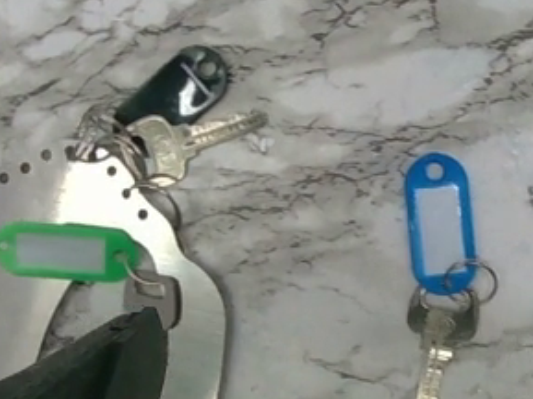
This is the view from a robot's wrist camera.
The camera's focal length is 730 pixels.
Operator: Which side of the green-tagged key located at x=78, y=252 would I tap, right or left as seen in the image, to move it farther from the blue-tagged key located at x=441, y=242?
Robot: Right.
Operator: Would the blue-tagged key located at x=441, y=242 mostly fit inside a crop of the image's right half?
Robot: Yes.
